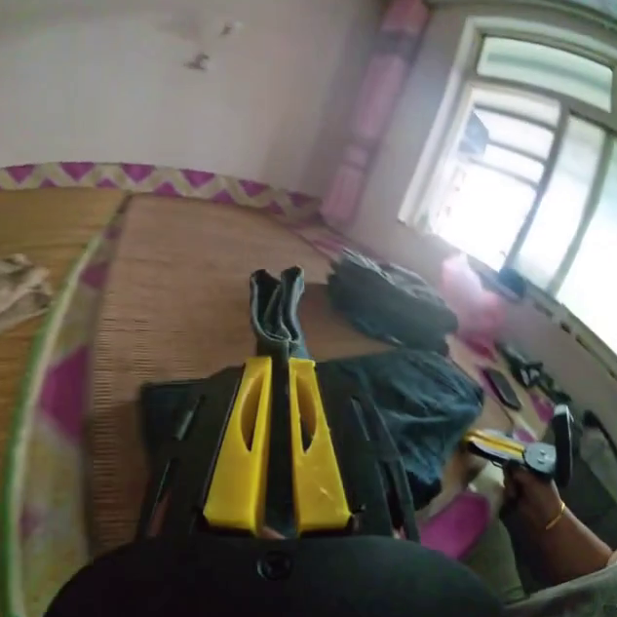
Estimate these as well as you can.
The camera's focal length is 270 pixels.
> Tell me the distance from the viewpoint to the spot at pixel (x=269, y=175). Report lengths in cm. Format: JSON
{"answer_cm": 185.0}
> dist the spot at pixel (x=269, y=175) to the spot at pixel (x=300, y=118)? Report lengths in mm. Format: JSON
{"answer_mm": 477}
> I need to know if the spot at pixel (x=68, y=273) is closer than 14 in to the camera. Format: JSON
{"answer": false}
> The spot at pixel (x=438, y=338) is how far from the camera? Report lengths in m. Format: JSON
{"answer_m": 0.728}
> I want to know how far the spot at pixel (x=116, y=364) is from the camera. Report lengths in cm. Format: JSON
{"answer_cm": 34.3}
